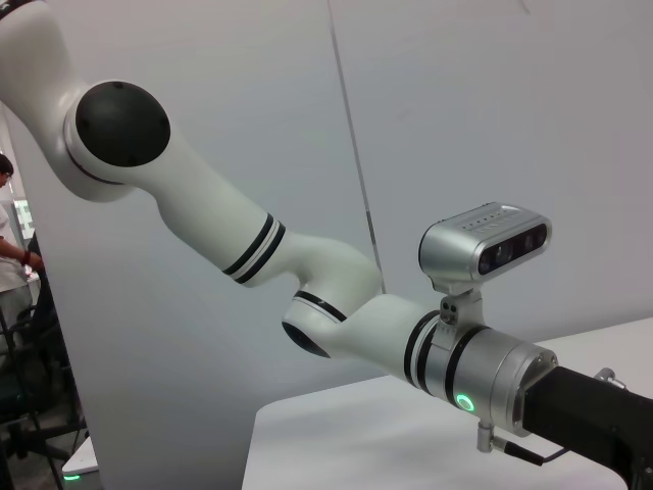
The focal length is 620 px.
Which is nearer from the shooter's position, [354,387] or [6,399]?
[354,387]

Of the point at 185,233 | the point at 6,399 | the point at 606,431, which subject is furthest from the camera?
the point at 6,399

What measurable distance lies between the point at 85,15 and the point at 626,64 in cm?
68.0

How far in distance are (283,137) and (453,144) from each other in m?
0.221

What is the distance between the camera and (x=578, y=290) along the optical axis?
845 millimetres

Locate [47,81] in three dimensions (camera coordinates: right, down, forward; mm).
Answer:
(-211, -122, 461)

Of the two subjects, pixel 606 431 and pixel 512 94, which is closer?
pixel 606 431

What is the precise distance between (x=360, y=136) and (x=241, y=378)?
355mm

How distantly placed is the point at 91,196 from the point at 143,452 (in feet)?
1.471

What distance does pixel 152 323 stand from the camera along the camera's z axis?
0.801 m

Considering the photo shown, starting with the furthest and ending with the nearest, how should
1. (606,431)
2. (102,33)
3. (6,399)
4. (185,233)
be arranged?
1. (6,399)
2. (102,33)
3. (185,233)
4. (606,431)

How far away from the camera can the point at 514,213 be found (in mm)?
446

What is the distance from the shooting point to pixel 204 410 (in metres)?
0.824

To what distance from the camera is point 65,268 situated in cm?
78.3

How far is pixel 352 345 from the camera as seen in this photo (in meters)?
0.513

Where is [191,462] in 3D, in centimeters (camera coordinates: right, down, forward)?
(-19.0, 29.0, 83.3)

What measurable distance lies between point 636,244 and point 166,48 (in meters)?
0.661

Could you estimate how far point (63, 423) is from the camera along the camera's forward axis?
207.6 cm

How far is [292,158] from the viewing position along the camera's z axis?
31.17 inches

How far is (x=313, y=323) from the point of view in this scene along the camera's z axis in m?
0.527

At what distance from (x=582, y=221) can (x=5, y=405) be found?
1.747m

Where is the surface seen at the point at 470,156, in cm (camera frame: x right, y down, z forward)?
(17.9, -11.7, 80.8)

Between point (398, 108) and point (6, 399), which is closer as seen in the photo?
point (398, 108)
